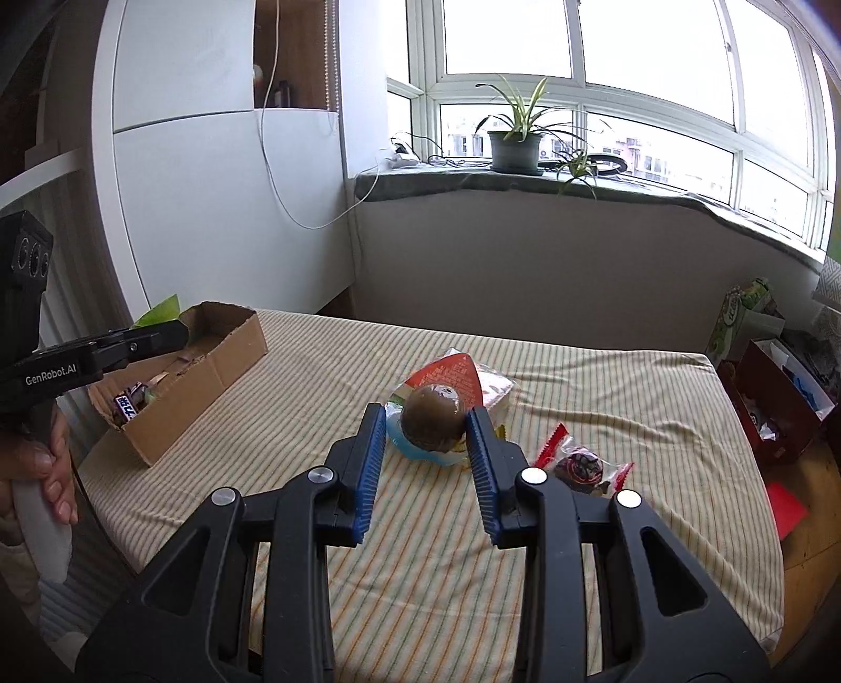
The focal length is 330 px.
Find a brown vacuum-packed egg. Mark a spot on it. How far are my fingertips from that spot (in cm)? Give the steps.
Where the fingertips would meet: at (424, 421), depth ≈ 12.9 cm
Brown vacuum-packed egg: at (433, 411), depth ≈ 11.5 cm
Ahead = object depth - fingertip depth = 11.5 - 12.9 = -1.4 cm
Right of the fingertips ≈ 0.3 cm
Down from the fingertips ≈ -0.8 cm
Straight-line distance = sqrt(ahead^2 + right^2 + down^2) = sqrt((-1.4)^2 + 0.3^2 + (-0.8)^2) = 1.6 cm
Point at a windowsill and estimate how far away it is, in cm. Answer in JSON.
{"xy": [416, 181], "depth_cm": 76.0}
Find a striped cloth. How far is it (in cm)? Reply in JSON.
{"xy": [424, 601], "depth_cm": 16.4}
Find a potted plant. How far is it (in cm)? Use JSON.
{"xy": [515, 148], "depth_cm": 70.2}
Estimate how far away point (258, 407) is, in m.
0.338
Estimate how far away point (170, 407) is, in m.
0.273
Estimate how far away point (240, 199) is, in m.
0.513
